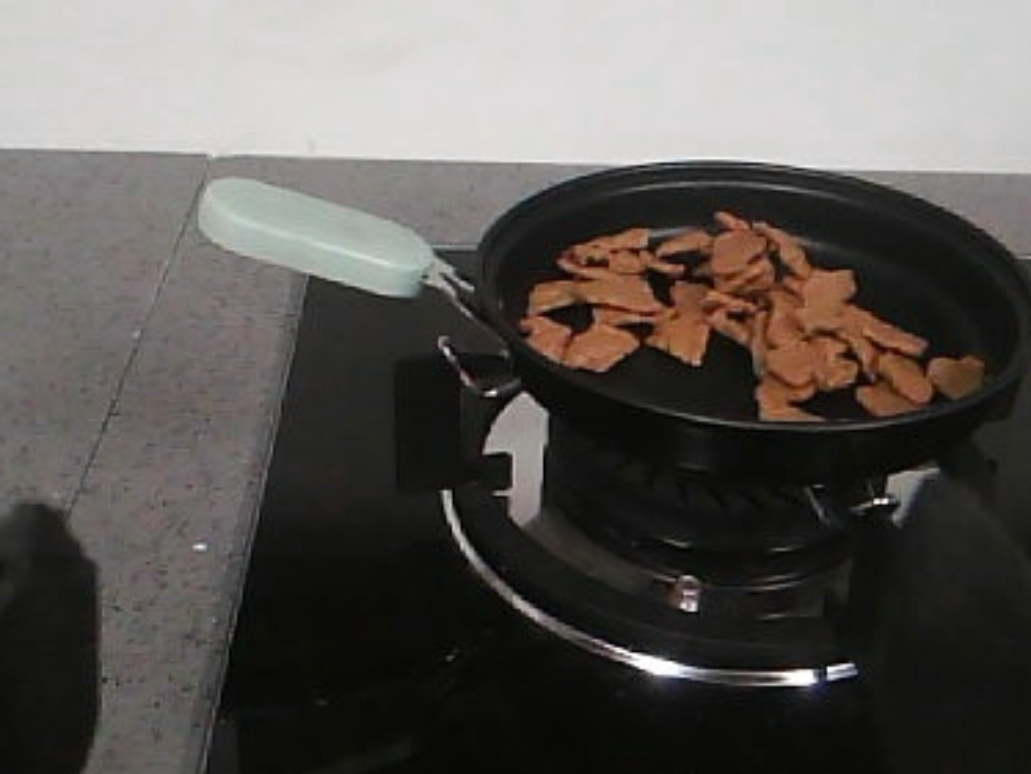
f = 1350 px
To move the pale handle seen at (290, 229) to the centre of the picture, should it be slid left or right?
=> right
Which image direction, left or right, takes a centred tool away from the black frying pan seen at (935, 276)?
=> left
